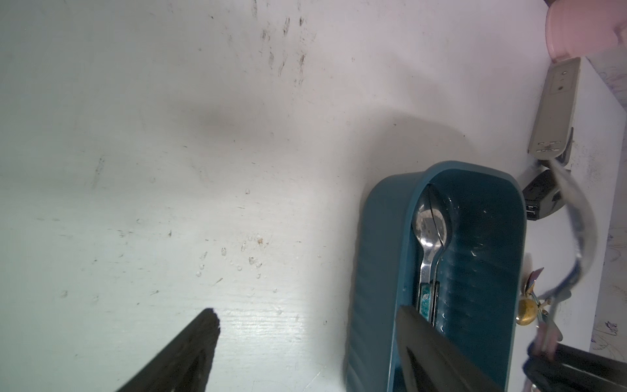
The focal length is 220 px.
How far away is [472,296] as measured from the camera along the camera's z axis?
0.25 metres

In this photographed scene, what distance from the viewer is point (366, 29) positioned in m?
0.20

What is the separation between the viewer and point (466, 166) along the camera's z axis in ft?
0.58

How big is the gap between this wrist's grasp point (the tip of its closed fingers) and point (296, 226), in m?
0.10

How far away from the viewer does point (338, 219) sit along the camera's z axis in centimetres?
20.3

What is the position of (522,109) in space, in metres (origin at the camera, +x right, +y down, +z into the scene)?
(0.316, -0.117, 0.327)

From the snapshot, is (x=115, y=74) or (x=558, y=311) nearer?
(x=115, y=74)

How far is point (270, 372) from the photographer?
7.27 inches

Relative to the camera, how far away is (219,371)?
168 mm

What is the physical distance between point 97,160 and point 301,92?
142 mm

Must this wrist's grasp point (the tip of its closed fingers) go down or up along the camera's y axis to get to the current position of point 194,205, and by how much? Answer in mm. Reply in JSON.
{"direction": "up", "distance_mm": 43}

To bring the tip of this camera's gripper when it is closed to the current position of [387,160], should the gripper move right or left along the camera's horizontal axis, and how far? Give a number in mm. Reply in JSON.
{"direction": "right", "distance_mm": 78}

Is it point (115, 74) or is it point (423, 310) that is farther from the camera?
point (423, 310)

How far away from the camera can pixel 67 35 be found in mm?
122

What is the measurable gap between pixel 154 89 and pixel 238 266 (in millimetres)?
126

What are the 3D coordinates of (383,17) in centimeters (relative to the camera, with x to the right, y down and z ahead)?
(7.0, -15.9, 21.1)

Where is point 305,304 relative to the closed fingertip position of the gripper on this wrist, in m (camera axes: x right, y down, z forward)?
(-0.005, 0.041, 0.099)

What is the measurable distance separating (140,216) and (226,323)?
3.72 inches

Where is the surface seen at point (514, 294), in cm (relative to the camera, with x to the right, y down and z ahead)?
(20.4, 9.4, 21.8)

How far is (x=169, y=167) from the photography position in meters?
0.15

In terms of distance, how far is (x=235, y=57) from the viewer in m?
0.16

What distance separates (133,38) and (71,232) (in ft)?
0.38

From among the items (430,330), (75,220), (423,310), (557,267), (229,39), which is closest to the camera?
(430,330)

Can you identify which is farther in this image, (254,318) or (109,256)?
(254,318)

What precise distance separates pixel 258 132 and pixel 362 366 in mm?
196

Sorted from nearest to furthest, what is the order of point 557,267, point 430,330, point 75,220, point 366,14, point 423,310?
point 430,330, point 75,220, point 366,14, point 423,310, point 557,267

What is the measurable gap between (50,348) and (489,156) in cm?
45.0
